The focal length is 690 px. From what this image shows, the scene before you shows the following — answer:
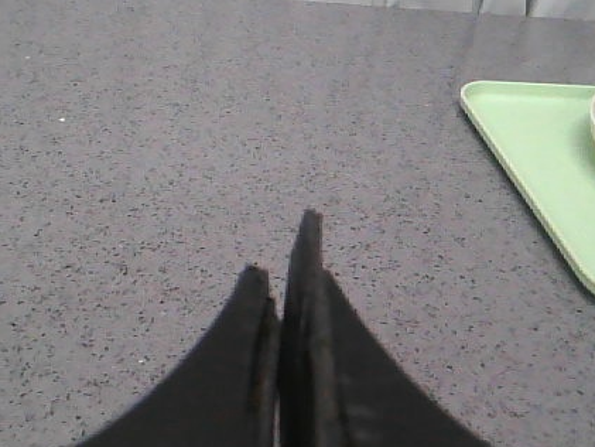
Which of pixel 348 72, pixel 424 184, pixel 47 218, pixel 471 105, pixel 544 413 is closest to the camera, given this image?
pixel 544 413

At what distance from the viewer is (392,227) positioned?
0.42 metres

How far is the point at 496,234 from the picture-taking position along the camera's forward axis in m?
0.43

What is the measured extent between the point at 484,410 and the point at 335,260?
0.11 metres

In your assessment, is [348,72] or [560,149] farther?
[348,72]

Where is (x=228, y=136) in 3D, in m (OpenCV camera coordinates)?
(-0.049, -0.061, 0.484)

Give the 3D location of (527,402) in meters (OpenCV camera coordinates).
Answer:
(0.105, 0.081, 0.329)

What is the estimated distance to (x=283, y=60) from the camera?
597 millimetres

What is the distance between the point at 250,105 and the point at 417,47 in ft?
0.71

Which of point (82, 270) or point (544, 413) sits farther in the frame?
point (82, 270)

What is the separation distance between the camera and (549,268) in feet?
1.34

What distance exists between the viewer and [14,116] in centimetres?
47.1

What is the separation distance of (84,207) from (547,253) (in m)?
0.27

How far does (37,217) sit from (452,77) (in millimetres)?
382

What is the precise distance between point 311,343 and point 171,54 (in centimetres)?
52.1

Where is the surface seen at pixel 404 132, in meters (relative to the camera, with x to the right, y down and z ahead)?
(0.081, -0.068, 0.517)

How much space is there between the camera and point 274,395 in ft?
0.33

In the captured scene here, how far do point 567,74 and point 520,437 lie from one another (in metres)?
0.44

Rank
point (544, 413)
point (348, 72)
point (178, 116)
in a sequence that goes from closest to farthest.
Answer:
point (544, 413) < point (178, 116) < point (348, 72)

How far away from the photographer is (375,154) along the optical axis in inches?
19.13

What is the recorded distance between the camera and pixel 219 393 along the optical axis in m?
0.08

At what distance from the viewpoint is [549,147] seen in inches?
20.40

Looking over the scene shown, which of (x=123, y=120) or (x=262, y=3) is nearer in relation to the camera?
(x=123, y=120)
